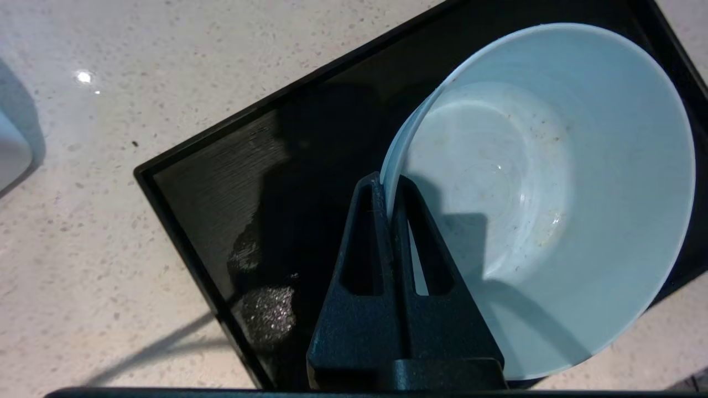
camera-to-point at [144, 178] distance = 22.3 cm
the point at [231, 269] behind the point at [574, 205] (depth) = 6.3 cm
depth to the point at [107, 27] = 23.9 cm
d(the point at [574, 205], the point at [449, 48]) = 14.7 cm
